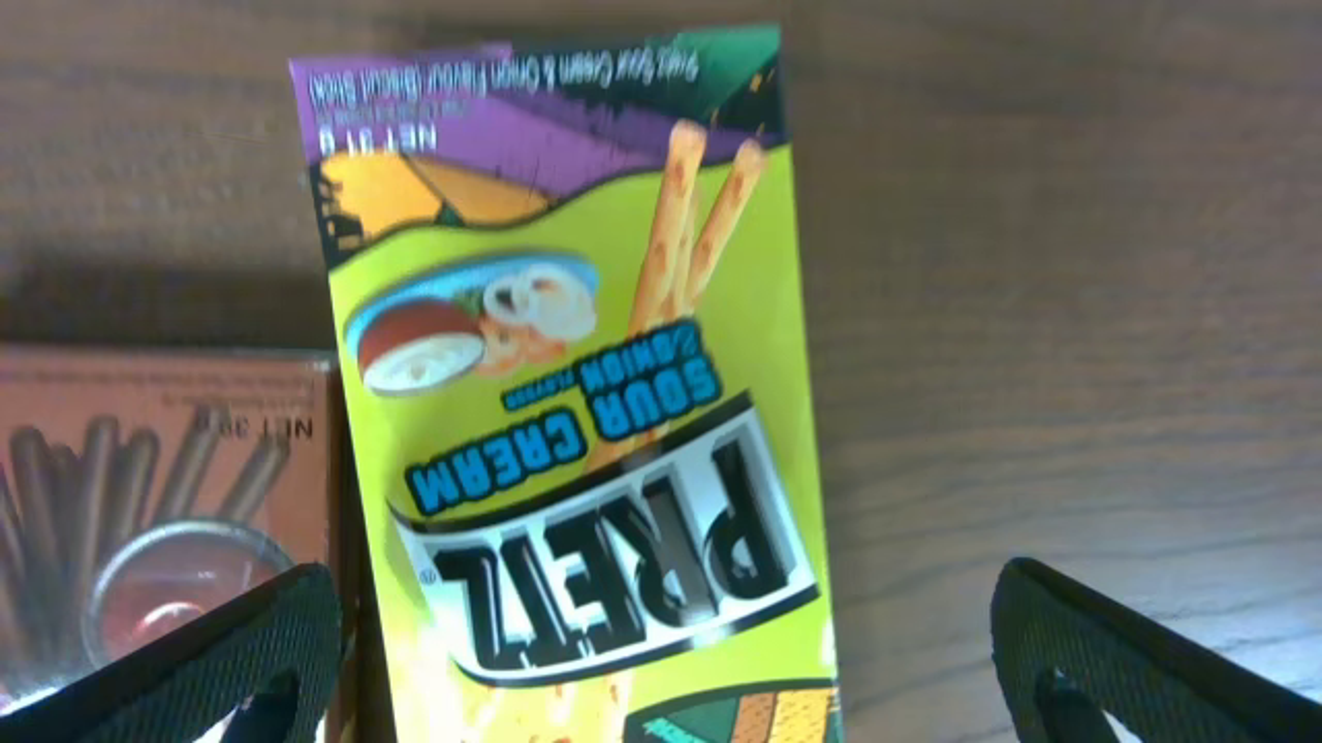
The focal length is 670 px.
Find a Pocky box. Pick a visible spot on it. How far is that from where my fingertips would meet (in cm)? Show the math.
Where the fingertips would meet: at (653, 615), depth ≈ 9.5 cm
Pocky box: at (552, 182), depth ≈ 10.8 cm
Ahead = object depth − fingertip depth = 10.8 − 9.5 = 1.3 cm
Right of the fingertips ≈ -1.6 cm
Down from the fingertips ≈ -6.5 cm
Distance = √(ahead² + right² + down²) = √(1.3² + (-1.6)² + (-6.5)²) = 6.8 cm
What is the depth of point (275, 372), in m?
0.110
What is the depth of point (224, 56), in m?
0.128
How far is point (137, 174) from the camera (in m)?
0.128
